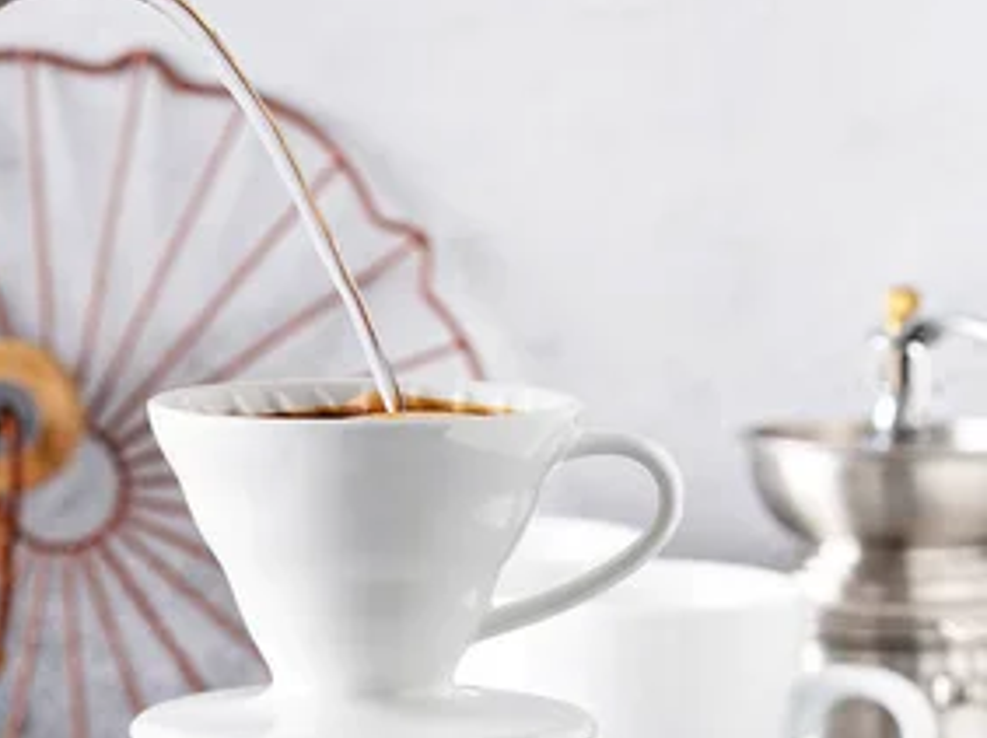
Prompt: Distance to point (981, 246) exceeds distance to the white ceramic pour over dripper seen at (379, 568) by how much in meters? No need to be exact.
Response: About 0.4 m

Prompt: I want to know how far point (54, 582) is from the camera. I need it in meters. No need to be exact.
Response: About 1.5 m

Prompt: Give me the depth of point (960, 292). I need it in meters. No need to be exact.
Response: About 1.5 m

